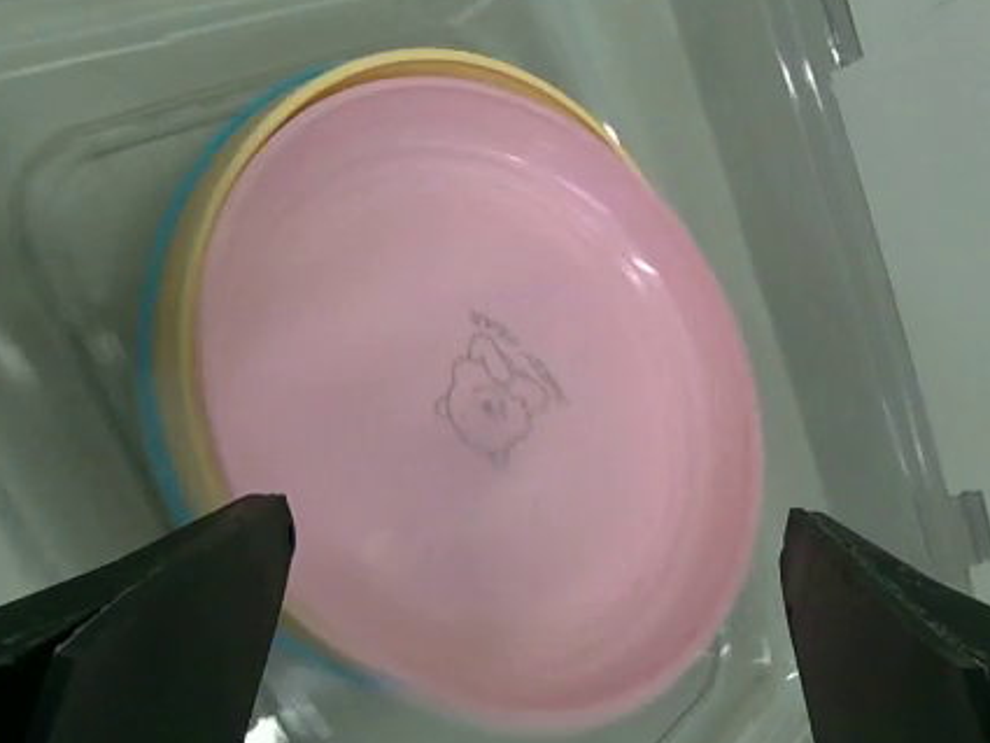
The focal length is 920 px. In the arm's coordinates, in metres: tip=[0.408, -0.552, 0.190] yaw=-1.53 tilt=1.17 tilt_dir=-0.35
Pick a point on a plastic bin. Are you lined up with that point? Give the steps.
Plastic bin: pixel (800, 208)
Where the gripper would land, going straight down: (190, 530)
Error right in the picture ≈ 0.283 m
Error up in the picture ≈ 0.165 m
Picture right, in the arm's axes = (cos(yaw), sin(yaw)) = (cos(-1.53), sin(-1.53)) = (0.041, -0.999)
Picture up, in the arm's axes = (-sin(yaw), cos(yaw)) = (0.999, 0.041)
Move = error right * picture right + error up * picture up = 0.283 * (0.041, -0.999) + 0.165 * (0.999, 0.041) = (0.176, -0.276) m
Target = tip + move = (0.408, -0.552) + (0.176, -0.276) = (0.584, -0.828) m
Distance to move = sqrt(0.176^2 + (-0.276)^2) = 0.327 m
Lined up (within 0.02 m)? 0.327 >= 0.02, so no
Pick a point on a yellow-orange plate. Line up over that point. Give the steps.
Yellow-orange plate: pixel (429, 71)
Where the gripper would land, going straight down: (190, 530)
Error right in the picture ≈ 0.044 m
Error up in the picture ≈ 0.136 m
Picture right, in the arm's axes = (cos(yaw), sin(yaw)) = (cos(-1.53), sin(-1.53)) = (0.041, -0.999)
Picture up, in the arm's axes = (-sin(yaw), cos(yaw)) = (0.999, 0.041)
Move = error right * picture right + error up * picture up = 0.044 * (0.041, -0.999) + 0.136 * (0.999, 0.041) = (0.138, -0.038) m
Target = tip + move = (0.408, -0.552) + (0.138, -0.038) = (0.546, -0.590) m
Distance to move = sqrt(0.138^2 + (-0.038)^2) = 0.143 m
Lined up before moving (within 0.02 m)? 0.143 >= 0.02, so no
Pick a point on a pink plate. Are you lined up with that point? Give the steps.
Pink plate: pixel (474, 392)
Where the gripper would land, going straight down: (190, 530)
Error right in the picture ≈ 0.069 m
Error up in the picture ≈ 0.043 m
Picture right, in the arm's axes = (cos(yaw), sin(yaw)) = (cos(-1.53), sin(-1.53)) = (0.041, -0.999)
Picture up, in the arm's axes = (-sin(yaw), cos(yaw)) = (0.999, 0.041)
Move = error right * picture right + error up * picture up = 0.069 * (0.041, -0.999) + 0.043 * (0.999, 0.041) = (0.046, -0.067) m
Target = tip + move = (0.408, -0.552) + (0.046, -0.067) = (0.454, -0.619) m
Distance to move = sqrt(0.046^2 + (-0.067)^2) = 0.081 m
Lined up (within 0.02 m)? 0.081 >= 0.02, so no
